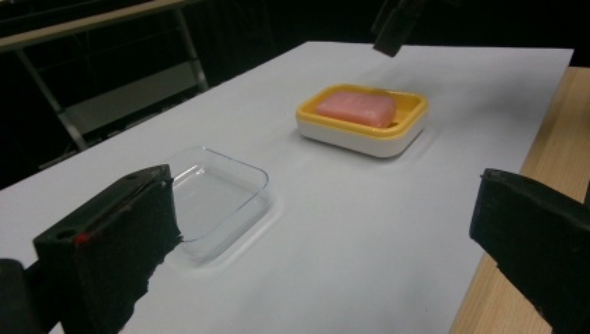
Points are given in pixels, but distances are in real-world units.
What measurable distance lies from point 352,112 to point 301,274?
177 mm

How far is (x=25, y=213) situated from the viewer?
0.340 metres

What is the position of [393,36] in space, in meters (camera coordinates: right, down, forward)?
(0.092, -0.122, 0.282)

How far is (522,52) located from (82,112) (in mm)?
1905

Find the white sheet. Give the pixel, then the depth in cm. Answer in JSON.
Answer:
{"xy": [419, 230], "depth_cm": 22.9}

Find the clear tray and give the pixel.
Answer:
[216,195]

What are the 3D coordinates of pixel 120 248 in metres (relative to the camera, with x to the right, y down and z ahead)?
(-0.037, 0.017, 0.064)

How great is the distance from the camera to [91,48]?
5.236 ft

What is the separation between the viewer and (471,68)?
1.486 ft

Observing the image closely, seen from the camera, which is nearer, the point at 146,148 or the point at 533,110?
the point at 533,110

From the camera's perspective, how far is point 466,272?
19.5cm

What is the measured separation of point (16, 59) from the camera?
4.450 ft

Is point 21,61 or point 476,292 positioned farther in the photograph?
point 21,61

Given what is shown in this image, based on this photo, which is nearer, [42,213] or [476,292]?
[476,292]

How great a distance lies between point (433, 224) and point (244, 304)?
0.151 m

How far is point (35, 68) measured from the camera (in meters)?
1.360

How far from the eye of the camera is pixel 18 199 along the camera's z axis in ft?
1.211

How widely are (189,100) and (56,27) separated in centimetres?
89.6

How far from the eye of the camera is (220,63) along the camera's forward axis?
2012 mm
